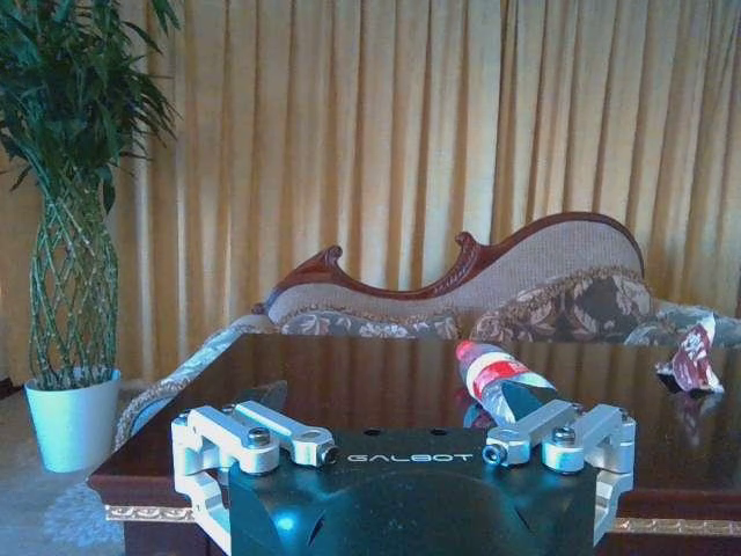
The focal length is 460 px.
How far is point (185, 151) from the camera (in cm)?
236.8
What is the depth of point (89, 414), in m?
1.79
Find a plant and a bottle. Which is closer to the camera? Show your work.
Plant: at (81, 107), depth ≈ 164.3 cm
Bottle: at (488, 365), depth ≈ 51.6 cm
Compare the depths: 51.6 < 164.3
Closer: bottle
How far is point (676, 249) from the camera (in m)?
2.54
